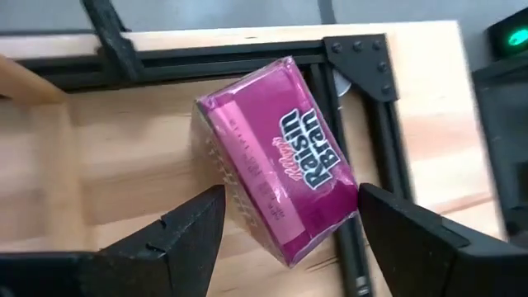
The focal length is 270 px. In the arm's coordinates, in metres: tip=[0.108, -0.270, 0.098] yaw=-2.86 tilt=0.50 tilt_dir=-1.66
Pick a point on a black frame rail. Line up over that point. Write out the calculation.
Black frame rail: pixel (386, 142)
Where the gripper would land: (295, 195)
Error right in the picture ≈ 0.115 m
Error up in the picture ≈ 0.038 m
Picture right, in the arm's axes = (cos(yaw), sin(yaw)) = (cos(-2.86), sin(-2.86)) = (-0.961, -0.278)
Picture up, in the arm's axes = (-sin(yaw), cos(yaw)) = (0.278, -0.961)
Move = error right · picture right + error up · picture up = 0.115 · (-0.961, -0.278) + 0.038 · (0.278, -0.961) = (-0.100, -0.068) m
New position = tip + move = (0.108, -0.270) + (-0.100, -0.068) = (0.008, -0.338) m
Distance to move = √((-0.100)² + (-0.068)²) = 0.121 m
Lined up to begin with (within 0.02 m)? 0.121 ≥ 0.02, so no
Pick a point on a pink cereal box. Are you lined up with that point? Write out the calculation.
Pink cereal box: pixel (280, 157)
Where the gripper would land: (295, 195)
Error right in the picture ≈ -0.008 m
Error up in the picture ≈ 0.015 m
Picture right, in the arm's axes = (cos(yaw), sin(yaw)) = (cos(-2.86), sin(-2.86)) = (-0.961, -0.278)
Picture up, in the arm's axes = (-sin(yaw), cos(yaw)) = (0.278, -0.961)
Move = error right · picture right + error up · picture up = -0.008 · (-0.961, -0.278) + 0.015 · (0.278, -0.961) = (0.012, -0.012) m
New position = tip + move = (0.108, -0.270) + (0.012, -0.012) = (0.120, -0.282) m
Distance to move = √(0.012² + (-0.012)²) = 0.017 m
Lined up (within 0.02 m)? 0.017 < 0.02, so yes
